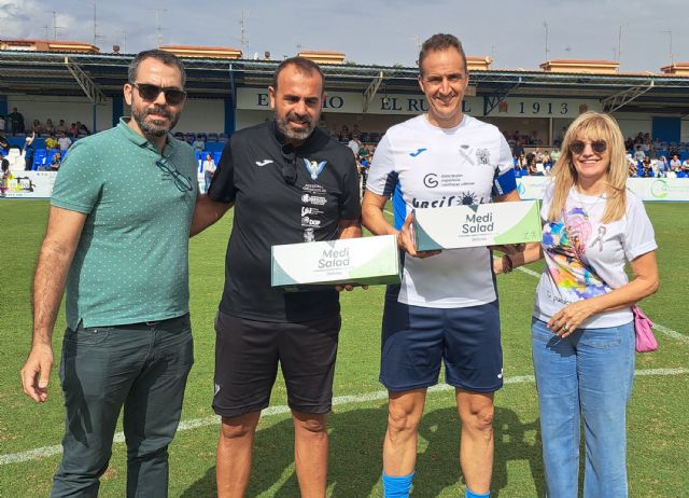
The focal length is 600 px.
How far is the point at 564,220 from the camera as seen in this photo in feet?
8.70

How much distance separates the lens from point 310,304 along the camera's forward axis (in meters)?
2.76

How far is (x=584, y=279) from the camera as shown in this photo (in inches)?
103

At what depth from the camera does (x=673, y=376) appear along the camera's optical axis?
4938 millimetres

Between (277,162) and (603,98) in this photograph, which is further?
(603,98)

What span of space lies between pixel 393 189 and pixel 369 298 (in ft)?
16.5

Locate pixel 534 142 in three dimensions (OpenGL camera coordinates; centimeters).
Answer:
(1198, 669, -3788)

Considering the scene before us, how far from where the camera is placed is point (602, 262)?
101 inches

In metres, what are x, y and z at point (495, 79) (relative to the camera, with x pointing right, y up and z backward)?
(8.31, 9.31, -33.00)

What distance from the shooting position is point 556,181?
2760mm

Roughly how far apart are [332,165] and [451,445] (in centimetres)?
212

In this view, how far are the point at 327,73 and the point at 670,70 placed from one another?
2368 centimetres

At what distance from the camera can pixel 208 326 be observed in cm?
641

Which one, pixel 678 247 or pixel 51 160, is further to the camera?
pixel 51 160

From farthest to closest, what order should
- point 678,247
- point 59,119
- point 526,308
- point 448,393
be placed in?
1. point 59,119
2. point 678,247
3. point 526,308
4. point 448,393

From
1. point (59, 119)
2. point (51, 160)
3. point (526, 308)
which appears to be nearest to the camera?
point (526, 308)

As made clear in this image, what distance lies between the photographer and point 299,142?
2750 mm

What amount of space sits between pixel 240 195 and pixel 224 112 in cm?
3454

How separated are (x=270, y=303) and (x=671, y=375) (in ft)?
12.6

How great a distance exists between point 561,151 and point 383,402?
8.04 ft

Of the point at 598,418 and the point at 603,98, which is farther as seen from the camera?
the point at 603,98

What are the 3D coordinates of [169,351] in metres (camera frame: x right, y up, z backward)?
(-0.76, -0.45, -2.62)

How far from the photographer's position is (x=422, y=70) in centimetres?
285
